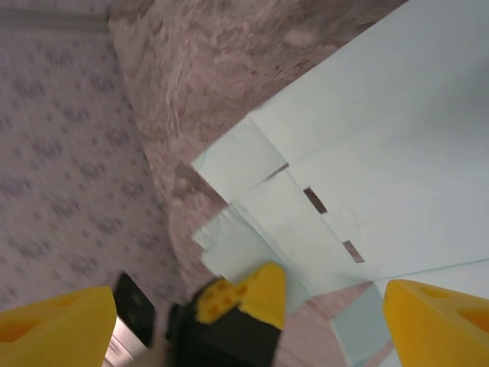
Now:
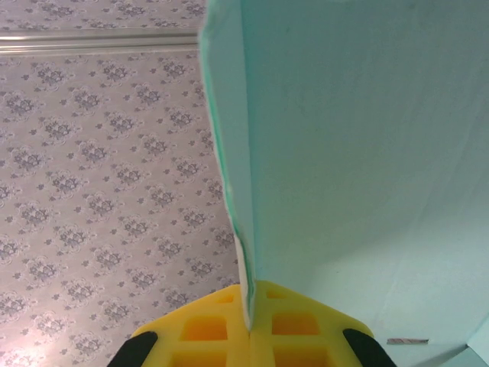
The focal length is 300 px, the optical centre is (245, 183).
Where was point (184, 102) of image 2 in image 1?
[79, 96]
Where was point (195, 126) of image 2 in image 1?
[97, 121]
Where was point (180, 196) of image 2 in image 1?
[89, 202]
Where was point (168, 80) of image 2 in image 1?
[54, 69]
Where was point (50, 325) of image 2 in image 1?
out of view
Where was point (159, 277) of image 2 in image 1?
hidden
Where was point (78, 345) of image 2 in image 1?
out of view
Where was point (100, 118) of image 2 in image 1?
out of view
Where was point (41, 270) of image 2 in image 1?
out of view
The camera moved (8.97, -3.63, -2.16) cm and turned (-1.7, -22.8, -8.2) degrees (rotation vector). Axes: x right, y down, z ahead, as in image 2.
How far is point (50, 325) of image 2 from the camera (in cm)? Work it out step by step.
Same point in image 1: out of view, so can't triangulate
Estimated depth ≈ 61.1 cm
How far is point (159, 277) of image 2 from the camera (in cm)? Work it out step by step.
Same point in image 1: hidden, so can't triangulate
Estimated depth ≈ 66.0 cm
